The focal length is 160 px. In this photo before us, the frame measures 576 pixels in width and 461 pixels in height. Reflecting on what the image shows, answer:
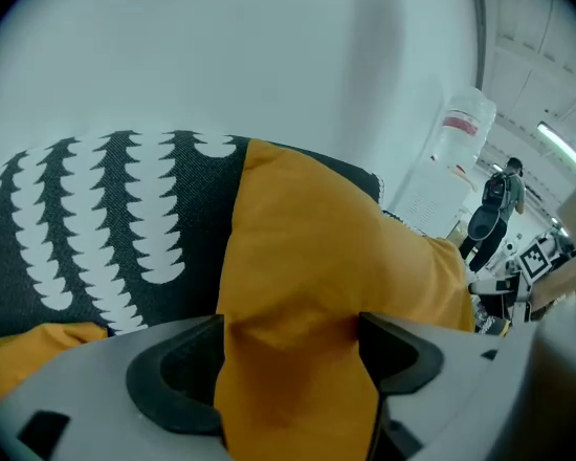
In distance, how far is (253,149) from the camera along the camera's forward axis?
0.167m

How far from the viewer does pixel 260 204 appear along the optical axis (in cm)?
14.1

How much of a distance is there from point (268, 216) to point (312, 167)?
65mm

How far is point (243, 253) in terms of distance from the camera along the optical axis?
119mm

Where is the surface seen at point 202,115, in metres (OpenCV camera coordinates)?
(-0.109, -0.146, 0.164)

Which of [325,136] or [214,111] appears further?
[325,136]

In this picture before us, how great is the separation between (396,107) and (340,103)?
0.904 feet

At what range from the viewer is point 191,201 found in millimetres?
144

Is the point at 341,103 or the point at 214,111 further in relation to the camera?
the point at 341,103

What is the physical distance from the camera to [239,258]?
121mm

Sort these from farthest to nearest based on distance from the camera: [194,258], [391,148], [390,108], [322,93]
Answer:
[391,148]
[390,108]
[322,93]
[194,258]

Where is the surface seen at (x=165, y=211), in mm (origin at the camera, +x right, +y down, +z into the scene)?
(-119, -20, 134)

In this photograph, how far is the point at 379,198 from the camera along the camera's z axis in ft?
1.429

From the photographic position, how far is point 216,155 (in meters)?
0.156

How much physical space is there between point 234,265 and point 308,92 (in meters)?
0.288

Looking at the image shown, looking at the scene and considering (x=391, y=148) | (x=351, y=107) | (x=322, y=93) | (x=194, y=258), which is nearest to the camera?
(x=194, y=258)

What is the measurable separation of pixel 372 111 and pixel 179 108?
41.6 centimetres

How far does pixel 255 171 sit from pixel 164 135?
106 mm

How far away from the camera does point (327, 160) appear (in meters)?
0.301

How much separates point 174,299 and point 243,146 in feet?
0.645

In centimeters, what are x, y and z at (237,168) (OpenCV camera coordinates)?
(-5.6, -6.9, 16.5)

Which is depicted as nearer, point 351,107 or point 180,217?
point 180,217

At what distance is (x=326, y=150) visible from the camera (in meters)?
0.316
